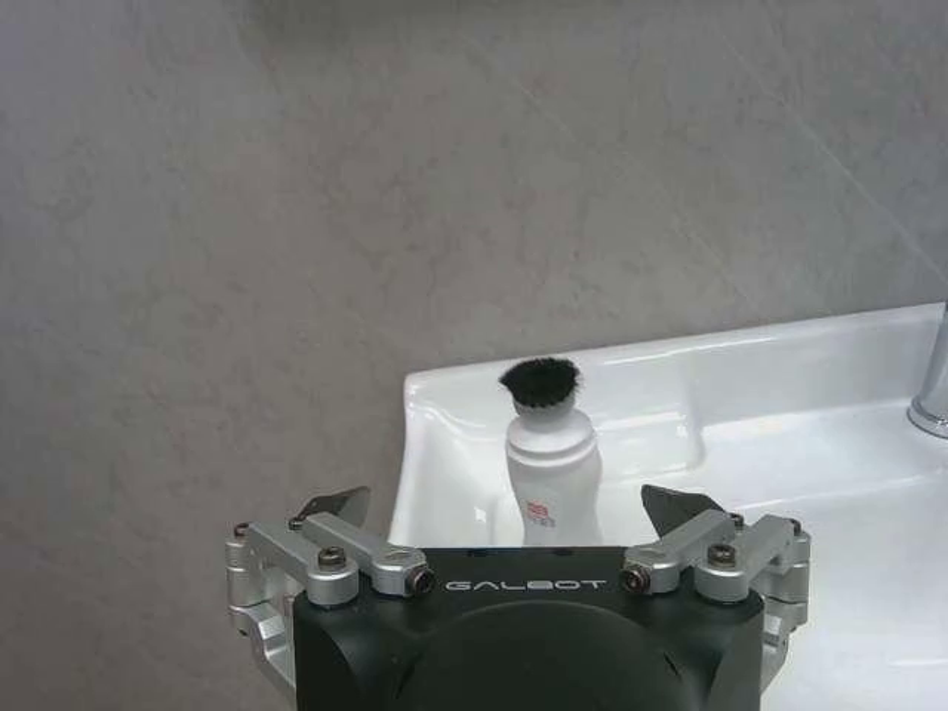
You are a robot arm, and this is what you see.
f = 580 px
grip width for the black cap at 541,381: 3 cm
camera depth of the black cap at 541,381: 24 cm
